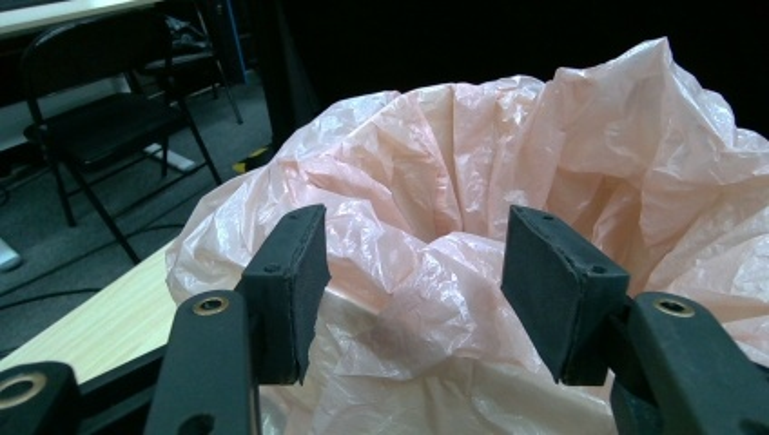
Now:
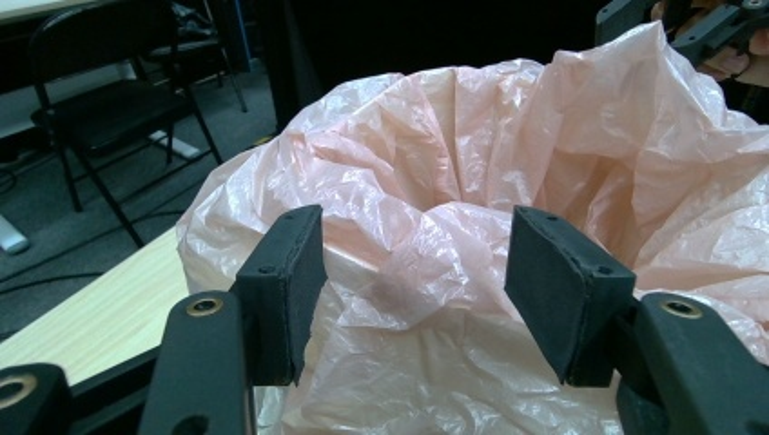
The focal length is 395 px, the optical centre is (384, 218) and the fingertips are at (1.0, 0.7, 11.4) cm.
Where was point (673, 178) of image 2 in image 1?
[683, 199]
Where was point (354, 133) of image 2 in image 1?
[350, 156]
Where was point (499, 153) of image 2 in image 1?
[500, 172]
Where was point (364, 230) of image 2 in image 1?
[362, 270]
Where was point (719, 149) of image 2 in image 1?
[732, 171]
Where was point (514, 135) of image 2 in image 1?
[515, 153]
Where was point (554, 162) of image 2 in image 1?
[557, 181]
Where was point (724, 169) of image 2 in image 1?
[737, 190]
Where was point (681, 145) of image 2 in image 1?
[691, 166]
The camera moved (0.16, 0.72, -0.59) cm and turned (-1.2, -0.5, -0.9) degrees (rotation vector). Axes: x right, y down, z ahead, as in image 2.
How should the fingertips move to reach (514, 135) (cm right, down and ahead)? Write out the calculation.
In image 1: (515, 153)
Lens distortion: small, but the shift is too small to rely on once the turn is undone
Depth: about 21.7 cm
Right of the camera = (x - centre x) * depth / focal length = (514 - 384) * 21.7 / 395 = 7.1 cm
Down from the camera = (y - centre y) * depth / focal length = (135 - 218) * 21.7 / 395 = -4.6 cm
Offset = (right, down, depth) - fingertips = (7.1, -4.6, 21.7) - (1.0, 0.7, 11.4) = (6.1, -5.3, 10.3) cm
Would closing now pinch that exact spot? no
